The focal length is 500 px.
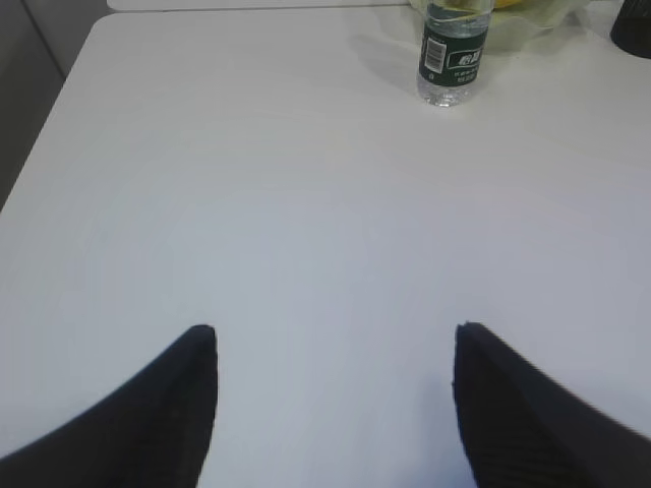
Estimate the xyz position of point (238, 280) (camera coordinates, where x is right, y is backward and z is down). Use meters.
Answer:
(-0.069, -0.397, 0.042)

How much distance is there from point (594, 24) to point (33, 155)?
649 millimetres

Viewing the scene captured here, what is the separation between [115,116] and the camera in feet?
1.720

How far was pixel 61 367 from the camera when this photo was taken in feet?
1.164

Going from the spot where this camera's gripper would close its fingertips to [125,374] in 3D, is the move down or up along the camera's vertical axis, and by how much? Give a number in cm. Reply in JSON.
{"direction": "down", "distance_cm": 7.0}

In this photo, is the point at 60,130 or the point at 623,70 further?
the point at 623,70

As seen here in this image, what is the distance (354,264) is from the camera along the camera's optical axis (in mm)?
403

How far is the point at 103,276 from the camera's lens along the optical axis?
401 millimetres

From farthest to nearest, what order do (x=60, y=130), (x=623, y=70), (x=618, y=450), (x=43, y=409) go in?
(x=623, y=70), (x=60, y=130), (x=43, y=409), (x=618, y=450)

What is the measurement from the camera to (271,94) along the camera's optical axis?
21.35 inches

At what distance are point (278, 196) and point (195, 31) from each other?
0.977 feet

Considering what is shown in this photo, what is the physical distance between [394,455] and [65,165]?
391 mm

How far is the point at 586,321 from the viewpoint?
36.9cm

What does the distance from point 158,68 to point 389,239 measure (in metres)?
0.348

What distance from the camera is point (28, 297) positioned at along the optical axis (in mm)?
391

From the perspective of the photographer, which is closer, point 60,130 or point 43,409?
point 43,409

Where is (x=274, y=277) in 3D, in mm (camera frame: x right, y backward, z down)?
(-41, -397, 40)

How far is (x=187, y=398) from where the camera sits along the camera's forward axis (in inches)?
3.86

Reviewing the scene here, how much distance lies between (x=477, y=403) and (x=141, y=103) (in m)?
0.519

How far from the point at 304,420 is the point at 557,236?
0.254 m

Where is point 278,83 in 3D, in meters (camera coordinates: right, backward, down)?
(-0.053, -0.554, -0.159)

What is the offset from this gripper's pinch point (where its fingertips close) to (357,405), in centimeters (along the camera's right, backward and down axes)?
(1.9, -21.3, 8.7)

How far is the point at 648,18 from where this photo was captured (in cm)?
55.0

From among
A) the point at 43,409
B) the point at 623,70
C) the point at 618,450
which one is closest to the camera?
the point at 618,450

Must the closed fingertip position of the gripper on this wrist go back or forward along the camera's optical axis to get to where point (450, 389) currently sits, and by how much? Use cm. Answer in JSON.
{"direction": "forward", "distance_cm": 21.9}

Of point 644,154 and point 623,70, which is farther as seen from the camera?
point 623,70

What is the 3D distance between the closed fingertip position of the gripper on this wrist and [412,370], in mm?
244
